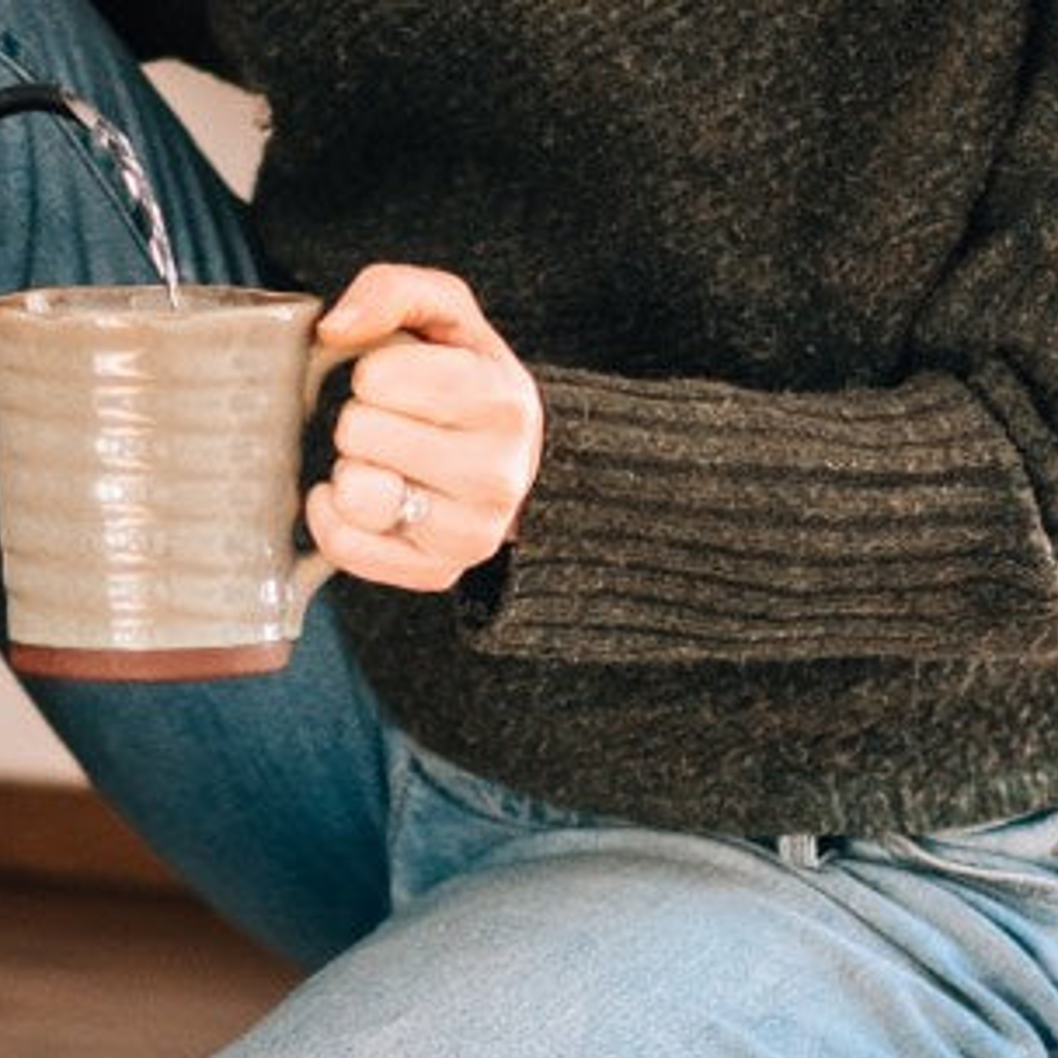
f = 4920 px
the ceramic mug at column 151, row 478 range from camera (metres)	1.53
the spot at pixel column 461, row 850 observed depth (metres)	1.89
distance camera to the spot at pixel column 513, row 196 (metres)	1.85
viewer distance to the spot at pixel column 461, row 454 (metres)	1.57
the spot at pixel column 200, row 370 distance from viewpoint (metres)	1.52
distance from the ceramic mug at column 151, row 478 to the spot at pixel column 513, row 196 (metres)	0.37
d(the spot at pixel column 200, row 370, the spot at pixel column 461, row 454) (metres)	0.10
